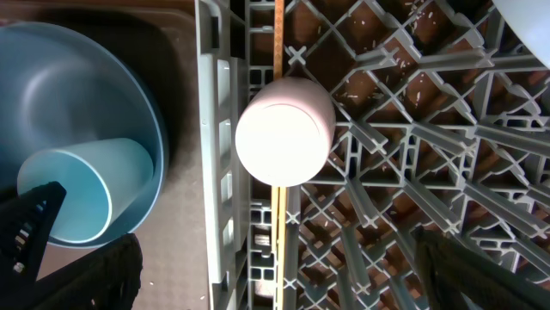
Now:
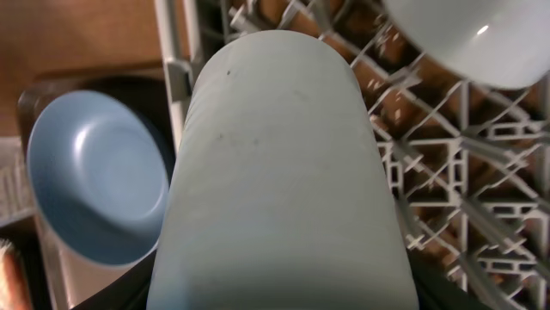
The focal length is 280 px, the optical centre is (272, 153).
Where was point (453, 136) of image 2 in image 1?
[471, 124]
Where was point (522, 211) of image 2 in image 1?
[515, 197]
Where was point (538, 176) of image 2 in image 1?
[535, 167]
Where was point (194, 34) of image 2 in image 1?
out of view
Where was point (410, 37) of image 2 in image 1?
[503, 15]
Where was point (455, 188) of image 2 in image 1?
[463, 173]
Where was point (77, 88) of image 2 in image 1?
[23, 20]
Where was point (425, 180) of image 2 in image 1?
[440, 164]
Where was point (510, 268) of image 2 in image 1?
[497, 246]
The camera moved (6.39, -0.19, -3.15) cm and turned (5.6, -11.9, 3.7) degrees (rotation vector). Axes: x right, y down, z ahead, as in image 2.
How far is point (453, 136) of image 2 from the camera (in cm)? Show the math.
Match in image 1: (471, 124)
Lens distortion: small
With the camera's turn undone = (471, 124) rotated by (-5.6, 11.9, -3.7) degrees = (571, 131)
Disparity in x = 571 - 453 = 118 px
Pixels from centre = 571 - 272 = 299 px
Depth = (focal length × move right - pixels from centre × move ahead) / disparity = (280 × 6.39 - 299 × (-3.15)) / 118 = (1789.2 - (-941.85)) / 118 = 2731.05 / 118 = 23.1 cm
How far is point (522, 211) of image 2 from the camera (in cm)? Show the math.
Match in image 1: (515, 197)
Lens distortion: small
With the camera's turn undone = (515, 197) rotated by (-5.6, 11.9, -3.7) degrees = (653, 218)
Disparity in x = 653 - 522 = 131 px
Pixels from centre = 653 - 272 = 381 px
Depth = (focal length × move right - pixels from centre × move ahead) / disparity = (280 × 6.39 - 381 × (-3.15)) / 131 = (1789.2 - (-1200.15)) / 131 = 2989.35 / 131 = 22.8 cm
